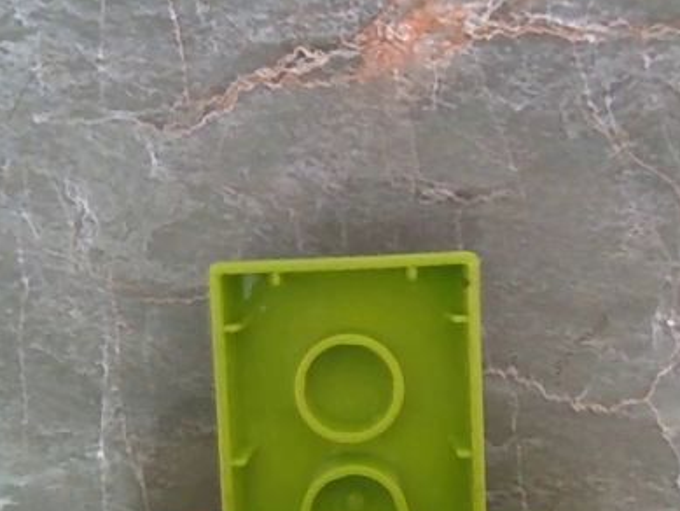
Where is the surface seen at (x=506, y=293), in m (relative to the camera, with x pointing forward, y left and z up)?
(0.093, -0.023, -0.005)

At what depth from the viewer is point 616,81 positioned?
0.093 m

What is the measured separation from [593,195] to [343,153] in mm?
35

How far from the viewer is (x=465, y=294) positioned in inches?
3.25

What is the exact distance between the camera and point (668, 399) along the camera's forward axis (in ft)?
0.302

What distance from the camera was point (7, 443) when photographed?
0.314 feet

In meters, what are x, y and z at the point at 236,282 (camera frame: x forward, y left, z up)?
(0.085, 0.013, -0.003)

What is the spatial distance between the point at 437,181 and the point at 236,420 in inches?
1.63

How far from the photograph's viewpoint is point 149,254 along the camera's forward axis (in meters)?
0.095

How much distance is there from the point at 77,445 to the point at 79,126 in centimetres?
4.4

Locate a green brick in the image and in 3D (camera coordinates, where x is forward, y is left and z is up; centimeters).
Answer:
(350, 447), at (8.5, -0.1, -2.4)

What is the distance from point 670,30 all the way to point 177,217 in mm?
72

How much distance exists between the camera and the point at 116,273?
95 mm

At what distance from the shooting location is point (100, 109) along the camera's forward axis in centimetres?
9.6

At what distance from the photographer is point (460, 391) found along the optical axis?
8.4 cm
